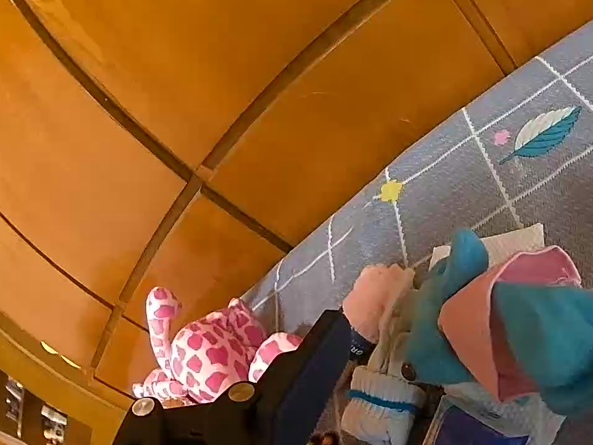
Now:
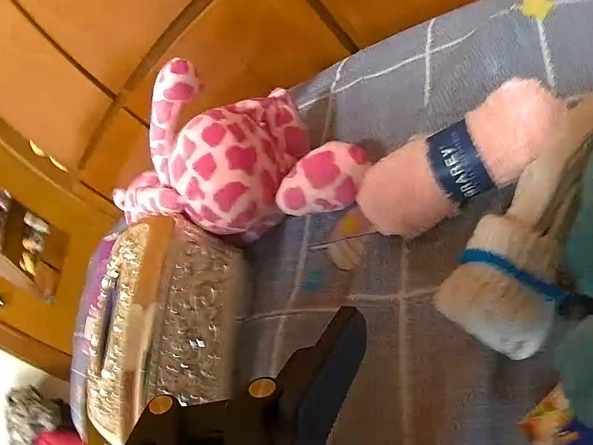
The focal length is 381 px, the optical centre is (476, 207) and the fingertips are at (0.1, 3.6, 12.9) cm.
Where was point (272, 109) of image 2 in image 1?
[232, 316]
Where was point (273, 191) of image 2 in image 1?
[246, 373]
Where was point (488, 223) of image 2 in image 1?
[357, 372]
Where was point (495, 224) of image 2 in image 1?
[358, 372]
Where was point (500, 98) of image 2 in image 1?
[360, 283]
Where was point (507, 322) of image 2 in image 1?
[375, 429]
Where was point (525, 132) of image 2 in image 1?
[376, 304]
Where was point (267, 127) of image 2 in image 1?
[232, 329]
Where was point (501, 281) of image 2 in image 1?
[366, 406]
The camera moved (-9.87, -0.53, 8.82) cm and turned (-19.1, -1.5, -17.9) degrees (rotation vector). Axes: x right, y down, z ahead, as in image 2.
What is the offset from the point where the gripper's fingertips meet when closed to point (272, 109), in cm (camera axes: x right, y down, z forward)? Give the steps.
In image 1: (232, 316)
Lens distortion: too large to triangulate
Depth ≈ 26.1 cm
Right of the camera ≈ -16.1 cm
Down from the camera ≈ -7.7 cm
Offset = (right, down, depth) - fingertips = (-16.1, -7.7, 26.1) - (0.1, 3.6, 12.9) = (-16.2, -11.3, 13.2) cm
Would the fingertips close on that exact spot? no
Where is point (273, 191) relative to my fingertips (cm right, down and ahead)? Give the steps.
In image 1: (246, 373)
Lens distortion: too large to triangulate
Depth ≈ 24.0 cm
Right of the camera ≈ -14.2 cm
Down from the camera ≈ -1.1 cm
Offset = (right, down, depth) - fingertips = (-14.2, -1.1, 24.0) - (0.1, 3.6, 12.9) = (-14.3, -4.7, 11.1) cm
Would the fingertips close on that exact spot? no
